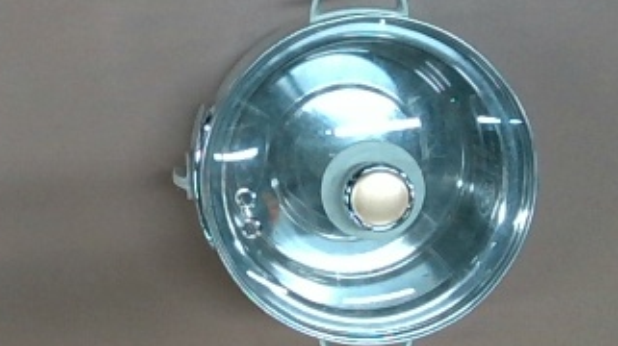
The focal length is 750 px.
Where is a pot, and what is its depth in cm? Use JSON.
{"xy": [360, 181], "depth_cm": 48.9}
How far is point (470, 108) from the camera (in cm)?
57.2
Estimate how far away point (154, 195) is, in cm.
67.4
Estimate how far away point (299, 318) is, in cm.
54.8
